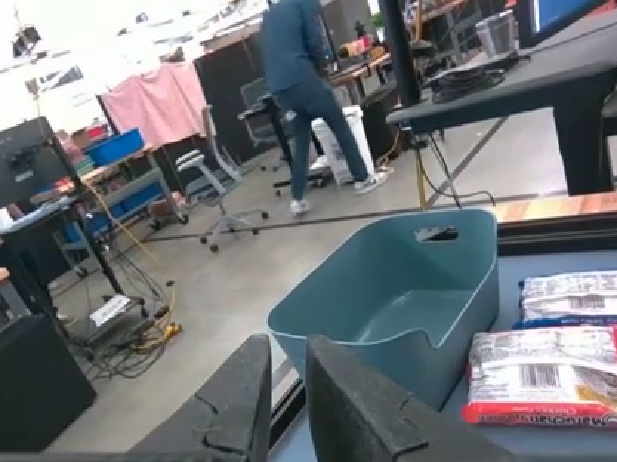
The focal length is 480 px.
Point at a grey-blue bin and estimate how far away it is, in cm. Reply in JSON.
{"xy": [398, 296], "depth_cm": 67.4}
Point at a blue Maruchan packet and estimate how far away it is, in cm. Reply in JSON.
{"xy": [602, 296], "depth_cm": 48.2}
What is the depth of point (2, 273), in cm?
249.2
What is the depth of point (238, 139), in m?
5.52
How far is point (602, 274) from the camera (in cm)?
51.2
